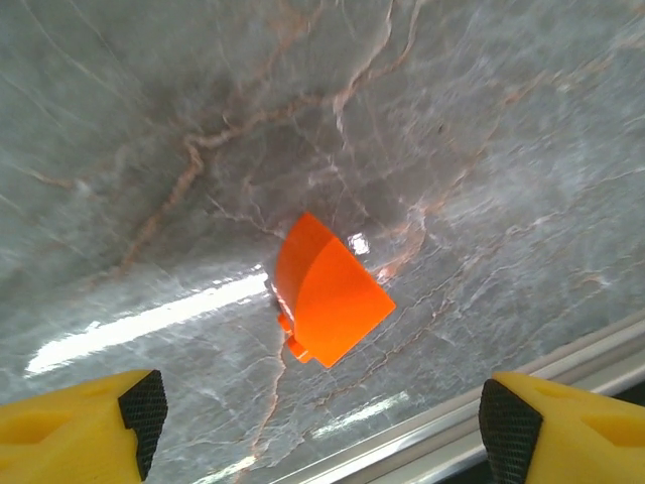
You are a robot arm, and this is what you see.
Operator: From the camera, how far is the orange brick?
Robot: 11.3cm
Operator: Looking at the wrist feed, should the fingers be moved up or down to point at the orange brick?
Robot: up
